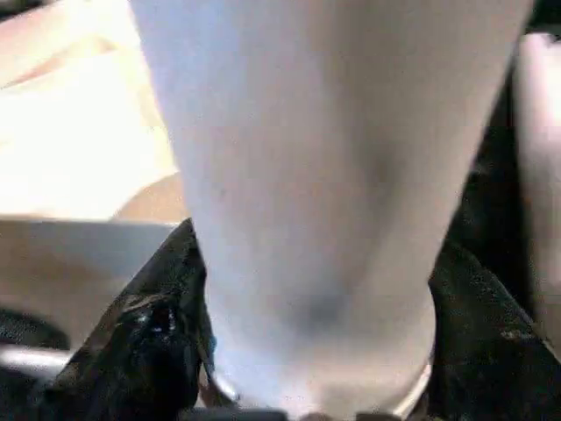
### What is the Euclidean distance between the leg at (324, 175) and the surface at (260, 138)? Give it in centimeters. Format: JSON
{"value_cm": 1.0}

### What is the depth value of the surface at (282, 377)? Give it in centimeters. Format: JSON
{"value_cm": 7.5}

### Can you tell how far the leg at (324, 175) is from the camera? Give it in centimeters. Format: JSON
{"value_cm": 4.8}

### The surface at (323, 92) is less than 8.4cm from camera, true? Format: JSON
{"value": true}

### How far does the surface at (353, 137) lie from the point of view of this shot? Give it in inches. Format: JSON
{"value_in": 1.7}

